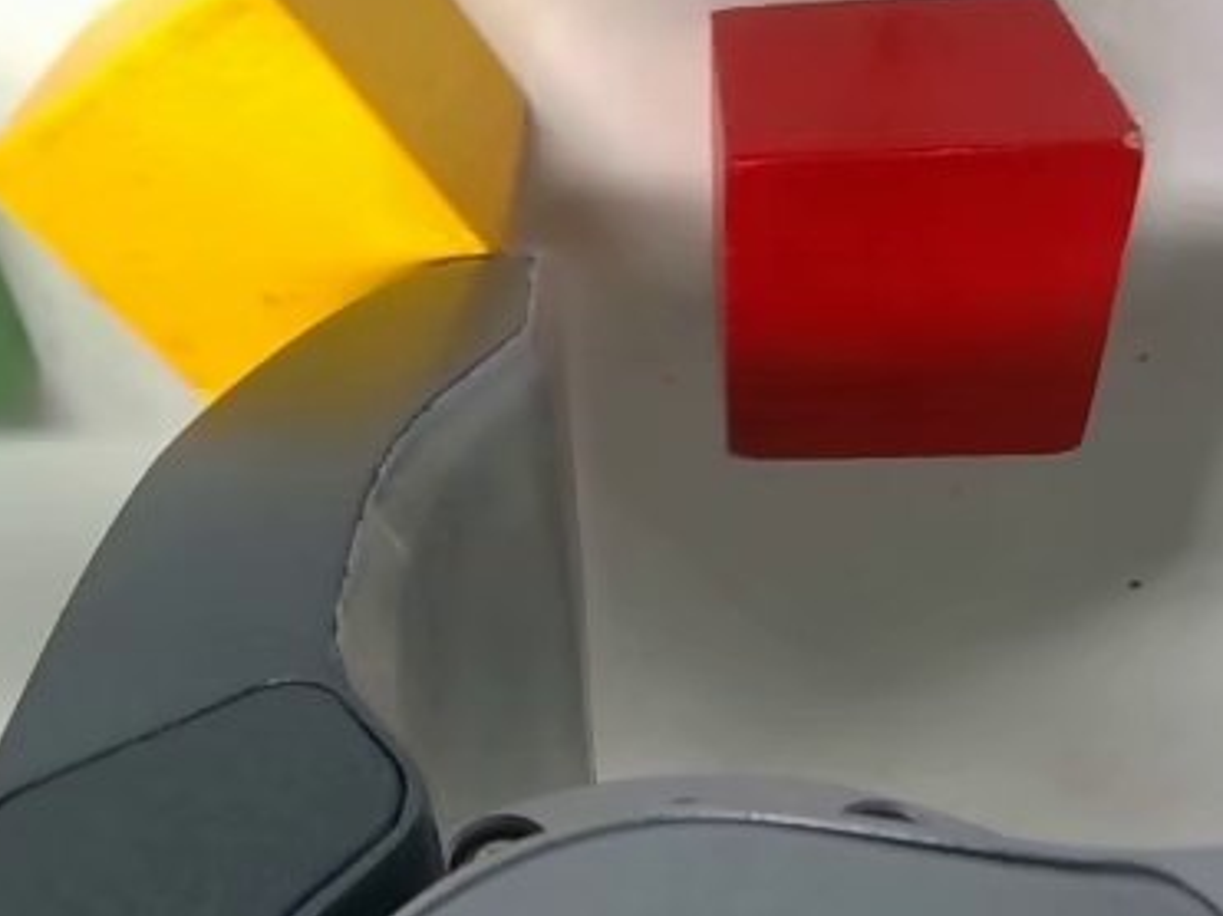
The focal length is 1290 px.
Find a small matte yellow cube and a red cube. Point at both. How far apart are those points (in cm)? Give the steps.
Small matte yellow cube: at (285, 126), depth ~ 12.6 cm
Red cube: at (924, 156), depth ~ 12.3 cm
Offset across the image ~ 6.2 cm
Depth offset = 12.6 - 12.3 = 0.3 cm
Distance = sqrt(offset across the image**2 + depth offset**2) = sqrt(6.2**2 + 0.3**2) = 6.2 cm
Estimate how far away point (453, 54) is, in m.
0.150
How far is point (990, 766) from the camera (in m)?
0.244
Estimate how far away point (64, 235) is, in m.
0.136
